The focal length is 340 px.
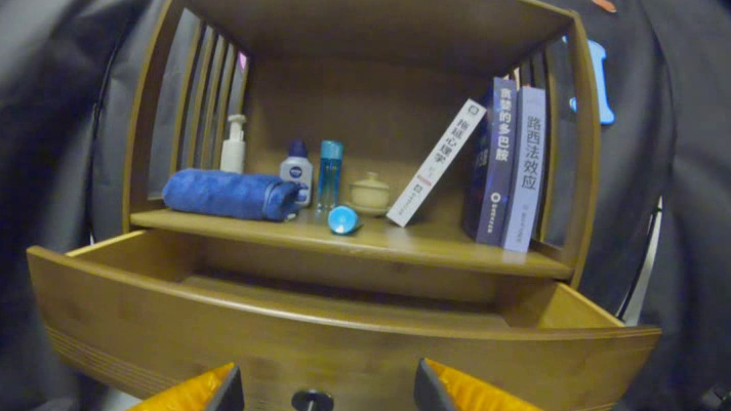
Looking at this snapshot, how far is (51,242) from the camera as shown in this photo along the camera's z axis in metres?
0.488

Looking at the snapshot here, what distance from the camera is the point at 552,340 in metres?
0.158

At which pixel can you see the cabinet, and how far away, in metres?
[374,13], 0.453 metres

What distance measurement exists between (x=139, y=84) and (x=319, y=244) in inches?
12.74

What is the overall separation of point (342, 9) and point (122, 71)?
23.26 inches

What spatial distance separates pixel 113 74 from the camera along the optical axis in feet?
2.000

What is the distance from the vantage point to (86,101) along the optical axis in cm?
56.2

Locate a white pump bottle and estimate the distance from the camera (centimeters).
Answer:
[233, 145], 58.2 centimeters

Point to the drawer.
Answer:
(323,351)

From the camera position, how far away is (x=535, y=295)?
0.371 meters

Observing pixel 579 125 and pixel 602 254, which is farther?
pixel 602 254

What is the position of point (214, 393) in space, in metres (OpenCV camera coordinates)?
(-0.056, 0.081, 0.099)

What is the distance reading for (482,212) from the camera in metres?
0.450

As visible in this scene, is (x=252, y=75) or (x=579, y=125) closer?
(x=579, y=125)

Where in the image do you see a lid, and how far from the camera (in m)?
[371, 182], 0.591 m

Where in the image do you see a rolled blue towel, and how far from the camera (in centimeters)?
(232, 195), 39.8 centimeters

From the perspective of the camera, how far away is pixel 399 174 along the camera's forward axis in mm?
695

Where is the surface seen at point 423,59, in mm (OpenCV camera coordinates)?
(126, -346, 628)

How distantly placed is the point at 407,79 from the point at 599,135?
454mm

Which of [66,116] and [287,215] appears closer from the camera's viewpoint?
[287,215]

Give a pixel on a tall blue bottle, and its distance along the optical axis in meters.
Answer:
[329, 173], 0.600 meters

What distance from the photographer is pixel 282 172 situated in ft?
2.026

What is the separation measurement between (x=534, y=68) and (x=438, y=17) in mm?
184
